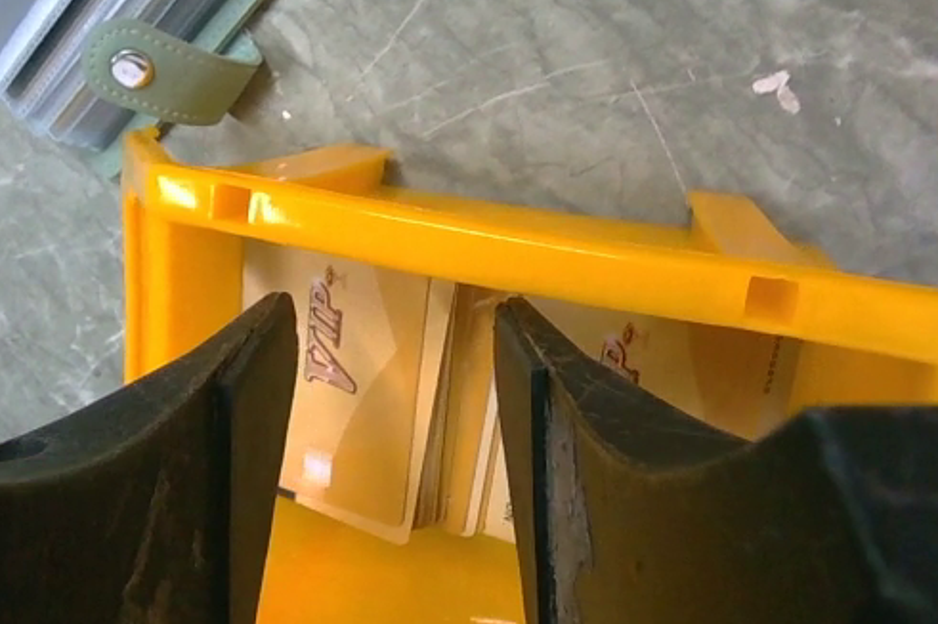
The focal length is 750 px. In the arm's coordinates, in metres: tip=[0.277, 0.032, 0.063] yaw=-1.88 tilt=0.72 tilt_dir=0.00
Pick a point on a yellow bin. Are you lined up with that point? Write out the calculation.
Yellow bin: pixel (356, 605)
Spot straight below the gripper: (466, 240)
Error right in the image: about -0.017 m
Error up in the image: about -0.083 m
Image right, in the arm's axes = (cos(yaw), sin(yaw)) = (cos(-1.88), sin(-1.88)) = (-0.304, -0.953)
Image up, in the arm's axes = (-sin(yaw), cos(yaw)) = (0.953, -0.304)
Move = error right * image right + error up * image up = -0.017 * (-0.304, -0.953) + (-0.083) * (0.953, -0.304) = (-0.074, 0.041) m
Target = tip + move = (0.277, 0.032) + (-0.074, 0.041) = (0.203, 0.073) m
Distance to move = sqrt((-0.074)^2 + 0.041^2) = 0.085 m
Lined up (within 0.02 m)? 0.085 >= 0.02, so no
